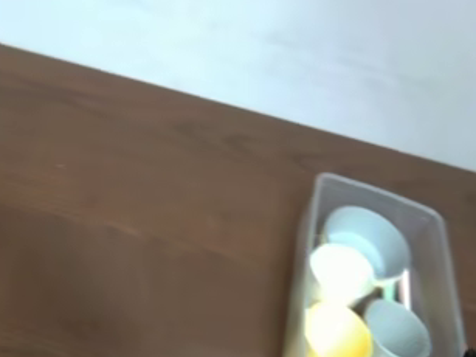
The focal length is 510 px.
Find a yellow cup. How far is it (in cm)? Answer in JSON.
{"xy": [335, 331], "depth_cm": 53.5}
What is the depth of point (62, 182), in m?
0.707
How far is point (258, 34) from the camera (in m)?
0.809
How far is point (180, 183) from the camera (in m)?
0.761
